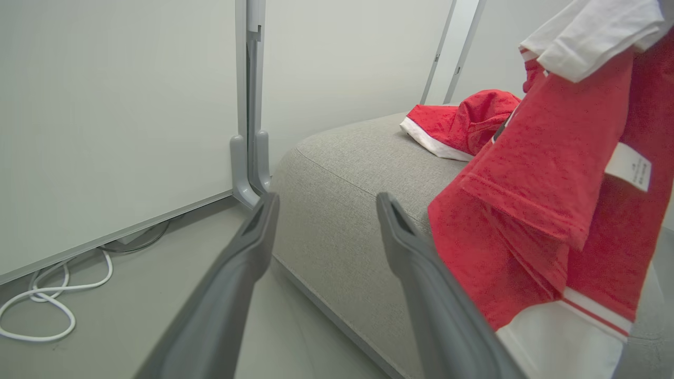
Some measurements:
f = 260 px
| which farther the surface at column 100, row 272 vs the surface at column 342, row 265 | surface at column 100, row 272 |
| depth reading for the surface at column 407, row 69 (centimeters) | 118.8 |
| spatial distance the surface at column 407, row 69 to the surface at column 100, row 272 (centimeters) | 128.9 |
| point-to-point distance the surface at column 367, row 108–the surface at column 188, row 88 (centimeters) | 71.5 |
